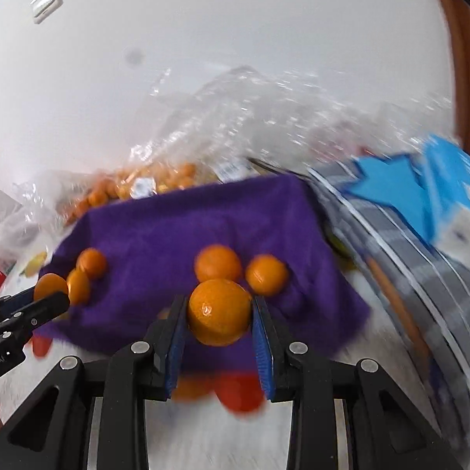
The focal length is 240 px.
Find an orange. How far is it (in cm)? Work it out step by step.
Position in the image: (267, 276)
Edges: (249, 264), (283, 287)
Apparent size = sqrt((283 - 249)^2 + (287 - 264)^2) = 41 px
Physical size ≈ 3.5 cm
Distance = focal length * physical size / apparent size = 240 * 3.5 / 41 = 20.5 cm
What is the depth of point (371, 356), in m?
0.14
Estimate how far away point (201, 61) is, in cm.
32.5
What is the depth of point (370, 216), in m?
0.17
